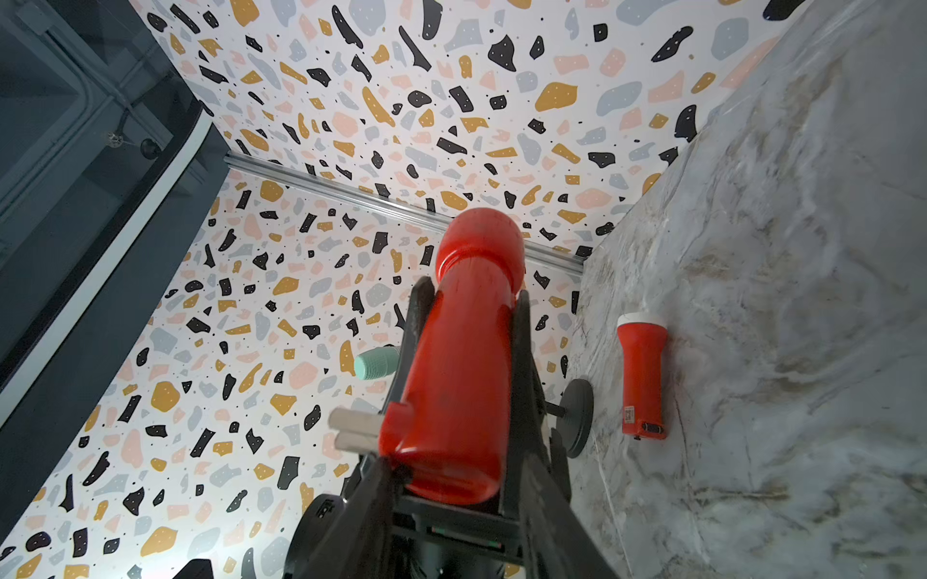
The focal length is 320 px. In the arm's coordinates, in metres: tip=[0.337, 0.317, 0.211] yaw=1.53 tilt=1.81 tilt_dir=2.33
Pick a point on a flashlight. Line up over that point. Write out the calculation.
Flashlight: at (461, 350)
Spot straight below the gripper: (458, 472)
Error right in the image: about 0.032 m
Error up in the image: about 0.002 m
Image right, in the arm's axes = (cos(yaw), sin(yaw)) = (cos(1.53), sin(1.53)) = (0.041, 0.999)
Image up, in the arm's axes = (-sin(yaw), cos(yaw)) = (-0.999, 0.041)
Move = error right * image right + error up * image up = 0.032 * (0.041, 0.999) + 0.002 * (-0.999, 0.041) = (-0.001, 0.032) m
Target = tip + move = (0.337, 0.317) + (-0.001, 0.032) = (0.336, 0.349) m
Distance to move = sqrt((-0.001)^2 + 0.032^2) = 0.032 m
Already lined up (within 0.02 m)? 0.032 >= 0.02, so no
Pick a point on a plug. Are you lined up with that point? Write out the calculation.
Plug: at (354, 428)
Spot straight below the gripper: (458, 472)
Error right in the image: about -0.001 m
Error up in the image: about 0.004 m
Image right, in the arm's axes = (cos(yaw), sin(yaw)) = (cos(1.53), sin(1.53)) = (0.041, 0.999)
Image up, in the arm's axes = (-sin(yaw), cos(yaw)) = (-0.999, 0.041)
Move = error right * image right + error up * image up = -0.001 * (0.041, 0.999) + 0.004 * (-0.999, 0.041) = (-0.004, -0.001) m
Target = tip + move = (0.337, 0.317) + (-0.004, -0.001) = (0.333, 0.316) m
Distance to move = sqrt((-0.004)^2 + (-0.001)^2) = 0.004 m
Lined up (within 0.02 m)? 0.004 < 0.02, so yes
